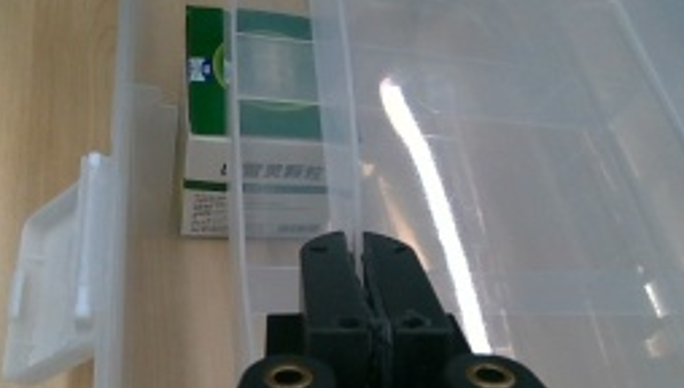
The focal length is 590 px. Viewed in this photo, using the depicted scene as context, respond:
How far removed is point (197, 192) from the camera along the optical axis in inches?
10.61

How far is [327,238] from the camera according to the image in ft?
0.406

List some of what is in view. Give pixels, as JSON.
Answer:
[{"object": "box", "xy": [254, 119]}]

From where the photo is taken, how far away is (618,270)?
21.5cm

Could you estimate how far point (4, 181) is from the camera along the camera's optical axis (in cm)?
28.8

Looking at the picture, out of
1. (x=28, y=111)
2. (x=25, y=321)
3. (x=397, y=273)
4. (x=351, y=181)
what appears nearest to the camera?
(x=397, y=273)

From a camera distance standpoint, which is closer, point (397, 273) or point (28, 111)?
point (397, 273)

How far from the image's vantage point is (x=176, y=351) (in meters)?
0.262

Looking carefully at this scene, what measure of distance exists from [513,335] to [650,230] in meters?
0.073

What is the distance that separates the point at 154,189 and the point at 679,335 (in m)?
0.235

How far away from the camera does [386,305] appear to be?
0.086 meters

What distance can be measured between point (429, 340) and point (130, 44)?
0.206 meters

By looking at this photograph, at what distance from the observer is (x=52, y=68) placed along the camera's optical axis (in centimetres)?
34.1

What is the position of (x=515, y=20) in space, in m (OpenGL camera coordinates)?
(0.075, 0.075, -0.266)

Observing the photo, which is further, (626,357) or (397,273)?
(626,357)

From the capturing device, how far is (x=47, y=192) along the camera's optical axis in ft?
0.955

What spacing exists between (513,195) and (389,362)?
153mm

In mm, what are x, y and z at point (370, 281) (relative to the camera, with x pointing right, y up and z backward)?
(5, -15, -98)
